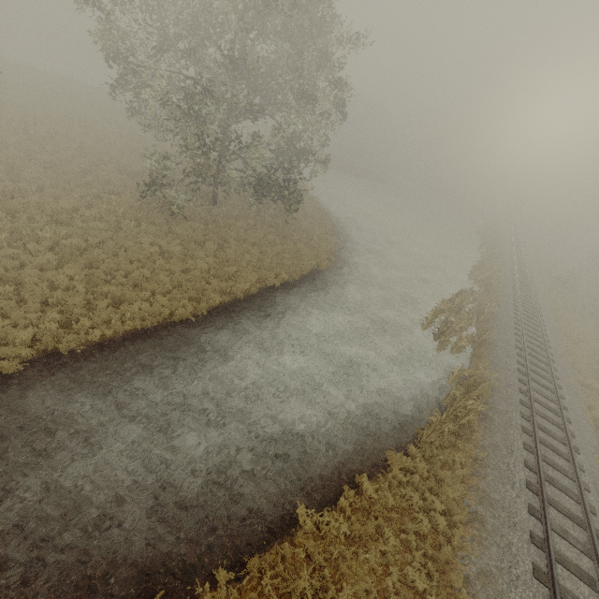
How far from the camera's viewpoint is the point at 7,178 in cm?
1588

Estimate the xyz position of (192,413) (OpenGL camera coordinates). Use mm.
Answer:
(-3458, -3669, -9664)

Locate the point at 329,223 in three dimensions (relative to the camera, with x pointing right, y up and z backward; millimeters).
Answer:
(2871, 7199, -28266)

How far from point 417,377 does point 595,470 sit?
7.82m

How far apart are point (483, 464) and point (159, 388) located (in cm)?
1192

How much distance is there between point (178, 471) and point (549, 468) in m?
13.7

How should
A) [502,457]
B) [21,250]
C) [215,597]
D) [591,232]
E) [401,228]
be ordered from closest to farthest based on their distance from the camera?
[215,597] < [502,457] < [21,250] < [401,228] < [591,232]

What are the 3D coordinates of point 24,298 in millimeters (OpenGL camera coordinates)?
(-9860, 50, -10750)

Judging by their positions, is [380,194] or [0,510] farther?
[380,194]

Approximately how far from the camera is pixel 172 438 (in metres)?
8.85

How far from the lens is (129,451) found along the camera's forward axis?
27.0 ft

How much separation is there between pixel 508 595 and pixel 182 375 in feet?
36.8

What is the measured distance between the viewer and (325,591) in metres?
7.15

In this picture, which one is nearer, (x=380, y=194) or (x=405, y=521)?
(x=405, y=521)

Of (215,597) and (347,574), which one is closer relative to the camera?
(215,597)

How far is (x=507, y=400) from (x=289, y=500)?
1211 centimetres

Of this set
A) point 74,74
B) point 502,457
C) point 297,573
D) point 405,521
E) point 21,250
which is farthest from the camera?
point 74,74

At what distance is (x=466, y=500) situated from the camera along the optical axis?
994 cm

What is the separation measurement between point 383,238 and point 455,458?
2371 centimetres
